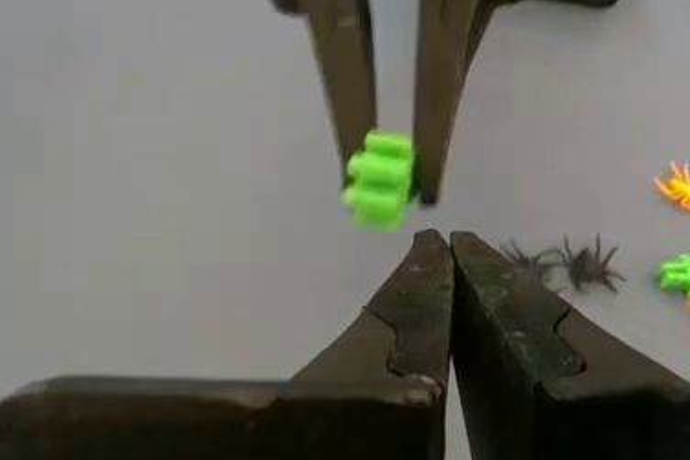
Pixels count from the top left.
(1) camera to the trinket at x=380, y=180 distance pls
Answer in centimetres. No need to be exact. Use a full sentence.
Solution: The trinket at x=380, y=180 is at a depth of 13 centimetres.
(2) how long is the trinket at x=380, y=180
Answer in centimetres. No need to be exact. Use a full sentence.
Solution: The maximum extent of the trinket at x=380, y=180 is roughly 2 centimetres.
